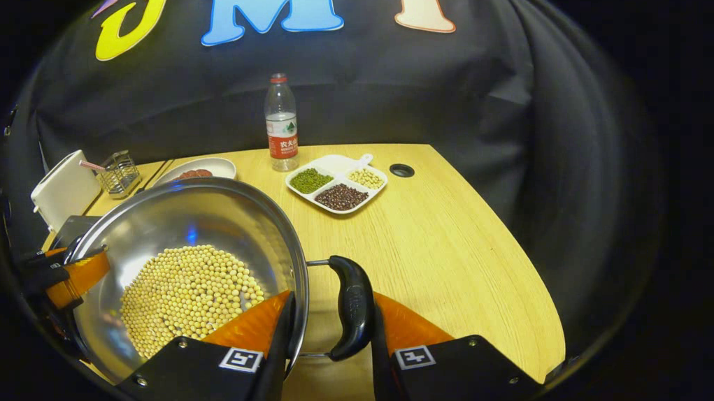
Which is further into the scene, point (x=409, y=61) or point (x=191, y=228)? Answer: Looks like point (x=409, y=61).
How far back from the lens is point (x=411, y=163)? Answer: The depth is 0.493 m.
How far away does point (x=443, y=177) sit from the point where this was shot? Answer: The camera is 0.456 m from point (x=443, y=177).
